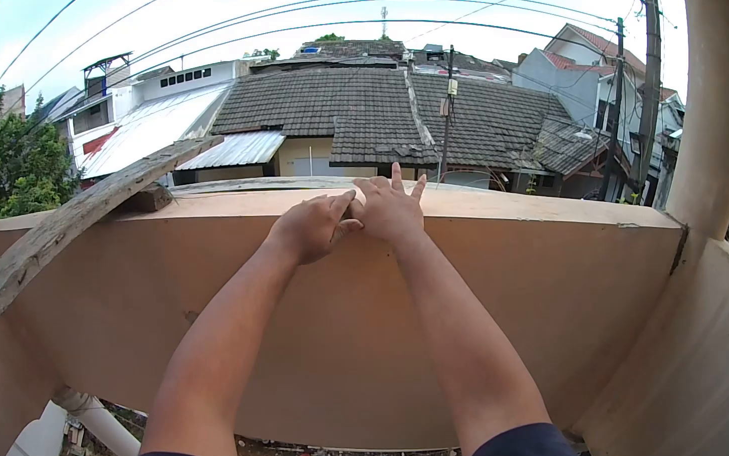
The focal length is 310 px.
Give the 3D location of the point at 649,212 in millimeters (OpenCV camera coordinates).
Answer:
(730, -53, 534)

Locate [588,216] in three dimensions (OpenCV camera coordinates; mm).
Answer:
(456, -30, 506)

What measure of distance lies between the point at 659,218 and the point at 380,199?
0.75m

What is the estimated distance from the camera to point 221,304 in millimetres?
300

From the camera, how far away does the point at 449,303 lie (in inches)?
12.09

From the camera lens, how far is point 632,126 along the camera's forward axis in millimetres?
2758

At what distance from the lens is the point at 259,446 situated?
122.25 inches

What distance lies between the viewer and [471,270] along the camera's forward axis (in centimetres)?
53.8

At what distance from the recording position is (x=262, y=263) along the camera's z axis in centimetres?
36.2

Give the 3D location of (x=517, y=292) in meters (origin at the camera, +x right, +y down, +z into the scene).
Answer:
(0.315, 0.132, 0.570)

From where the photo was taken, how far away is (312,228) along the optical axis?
16.73 inches

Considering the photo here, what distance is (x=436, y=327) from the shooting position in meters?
0.30

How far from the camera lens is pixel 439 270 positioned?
0.34m

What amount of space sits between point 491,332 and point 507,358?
3.3cm
